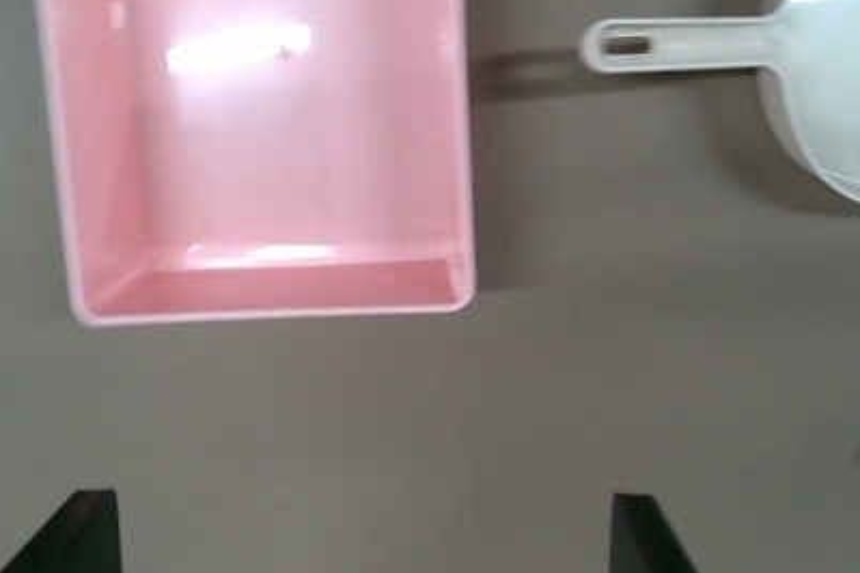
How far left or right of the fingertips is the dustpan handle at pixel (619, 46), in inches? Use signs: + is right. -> 5.2
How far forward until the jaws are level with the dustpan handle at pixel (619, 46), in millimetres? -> 355
